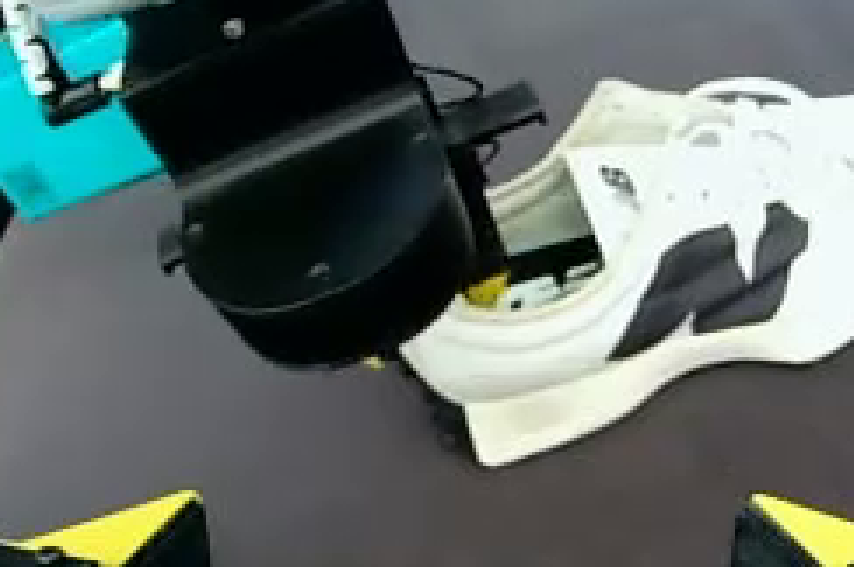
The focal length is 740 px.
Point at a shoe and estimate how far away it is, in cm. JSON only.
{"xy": [757, 211], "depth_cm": 28.2}
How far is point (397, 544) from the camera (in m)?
0.312
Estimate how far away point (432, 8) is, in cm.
63.9
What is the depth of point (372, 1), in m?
0.162
